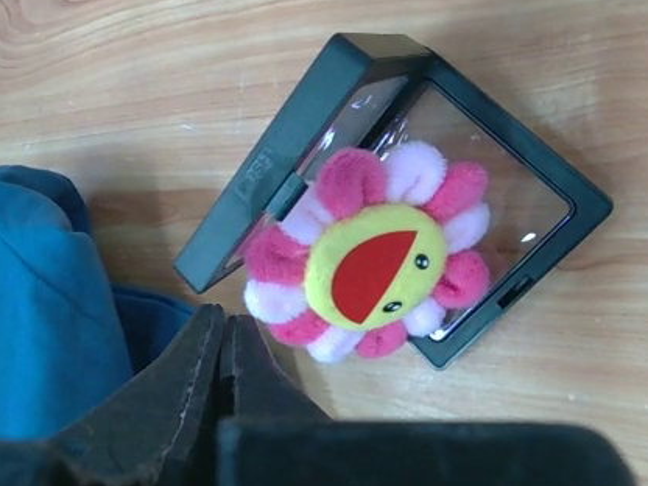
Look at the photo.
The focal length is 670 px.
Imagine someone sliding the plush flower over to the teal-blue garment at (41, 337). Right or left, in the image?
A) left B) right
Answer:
A
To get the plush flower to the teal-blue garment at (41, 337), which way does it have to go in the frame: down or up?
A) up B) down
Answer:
B
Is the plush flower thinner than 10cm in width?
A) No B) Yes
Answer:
B
